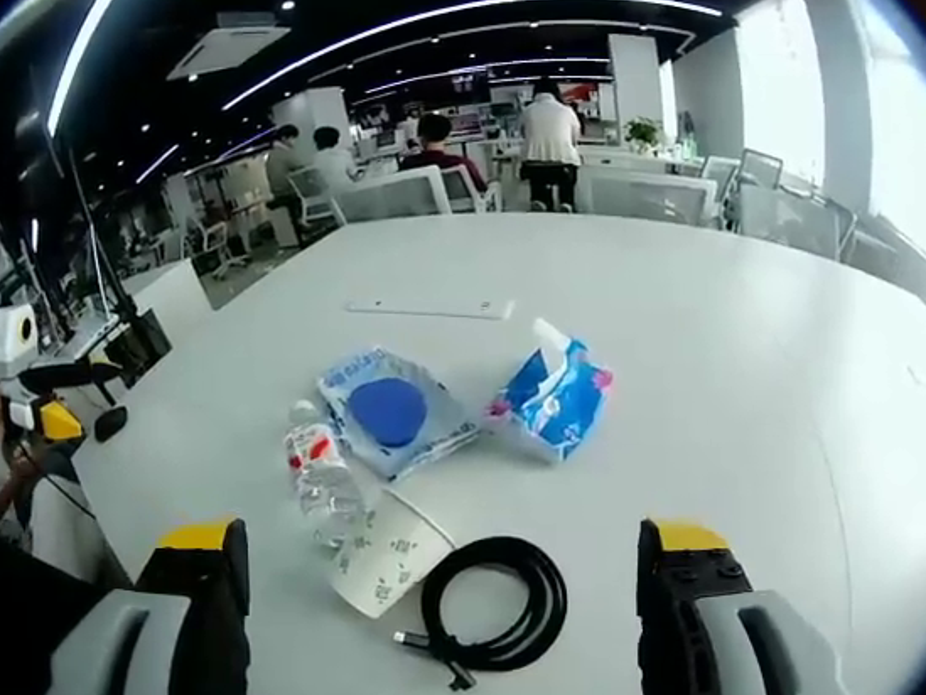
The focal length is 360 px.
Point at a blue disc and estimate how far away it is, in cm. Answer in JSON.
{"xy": [388, 409], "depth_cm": 40.2}
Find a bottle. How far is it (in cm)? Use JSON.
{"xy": [306, 451], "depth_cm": 31.1}
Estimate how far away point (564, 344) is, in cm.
35.4
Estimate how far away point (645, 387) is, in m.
0.369
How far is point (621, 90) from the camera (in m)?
3.002
